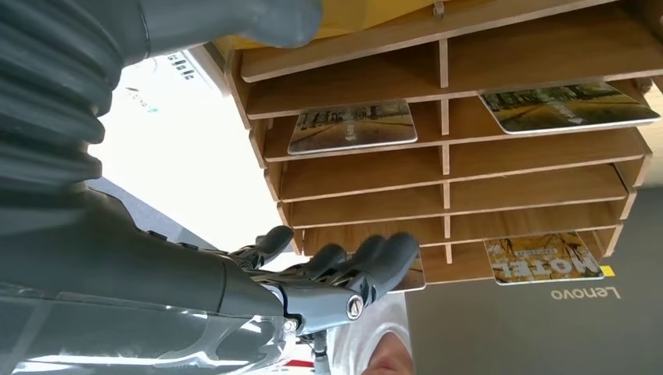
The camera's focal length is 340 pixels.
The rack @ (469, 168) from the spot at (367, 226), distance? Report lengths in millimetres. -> approximately 76 millimetres
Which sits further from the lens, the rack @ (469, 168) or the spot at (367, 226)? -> the spot at (367, 226)
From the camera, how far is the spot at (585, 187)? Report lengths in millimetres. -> approximately 183 millimetres
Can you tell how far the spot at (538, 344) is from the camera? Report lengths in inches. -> approximately 11.9 inches
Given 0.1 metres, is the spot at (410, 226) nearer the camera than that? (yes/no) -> no
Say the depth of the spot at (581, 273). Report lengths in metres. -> approximately 0.173 metres
